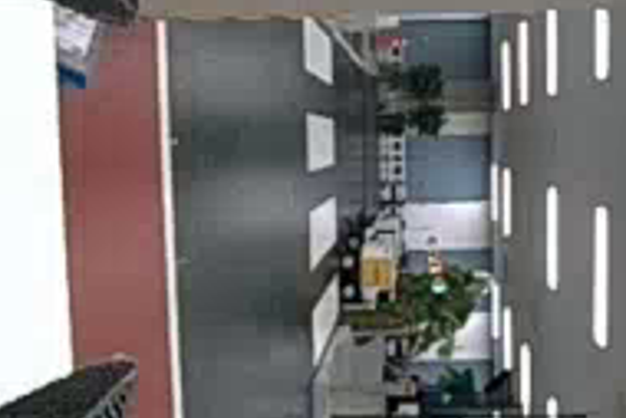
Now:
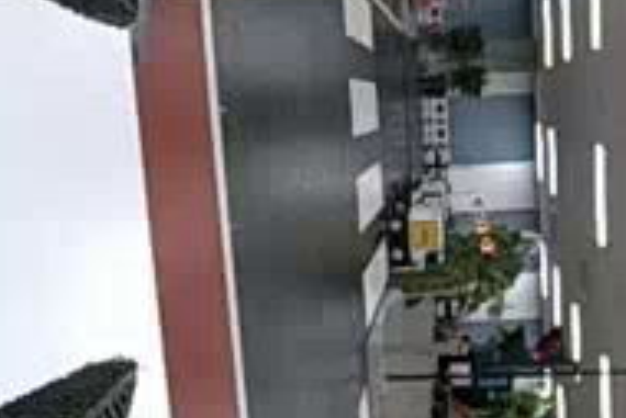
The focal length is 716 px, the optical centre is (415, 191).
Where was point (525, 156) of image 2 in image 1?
[480, 196]
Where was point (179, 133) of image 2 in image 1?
[127, 165]
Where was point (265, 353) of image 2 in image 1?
[206, 392]
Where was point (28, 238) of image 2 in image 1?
out of view
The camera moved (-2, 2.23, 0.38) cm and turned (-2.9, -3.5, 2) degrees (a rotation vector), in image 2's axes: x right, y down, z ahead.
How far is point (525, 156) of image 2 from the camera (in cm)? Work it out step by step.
Same point in image 1: (480, 196)
Lens distortion: small
Corrected for the turn = (480, 196) rotated by (2.9, 3.5, -2) degrees = (524, 157)
Disparity in x = 524 - 525 = -1 px, too small to triangulate
Depth ≈ 1152.2 cm
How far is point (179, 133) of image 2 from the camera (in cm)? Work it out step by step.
Same point in image 1: (127, 165)
Lens distortion: small
Corrected for the turn = (127, 165) rotated by (2.9, 3.5, -2) degrees = (175, 139)
Disparity in y = 139 - 133 = 6 px, too small to triangulate
Depth ≈ 269.4 cm
